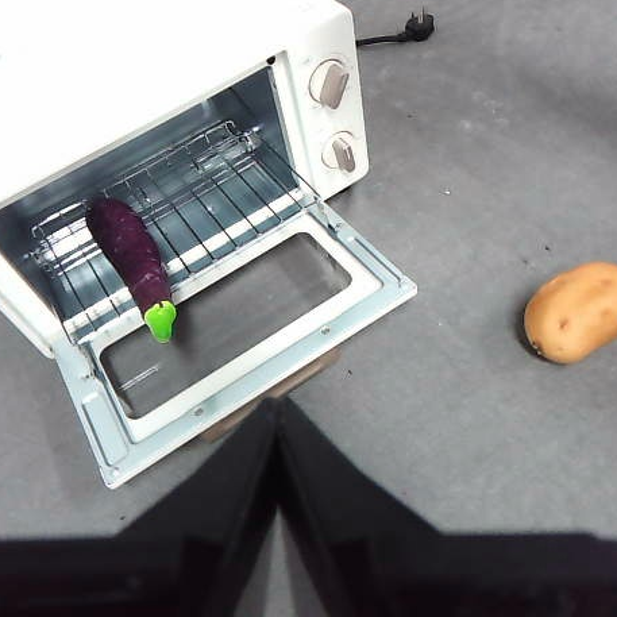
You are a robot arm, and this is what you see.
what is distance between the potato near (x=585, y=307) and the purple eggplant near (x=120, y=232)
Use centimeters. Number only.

37.3

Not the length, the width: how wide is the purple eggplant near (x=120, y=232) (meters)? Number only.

0.036

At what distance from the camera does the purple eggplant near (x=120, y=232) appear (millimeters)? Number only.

526

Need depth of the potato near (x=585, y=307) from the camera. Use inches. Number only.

17.9

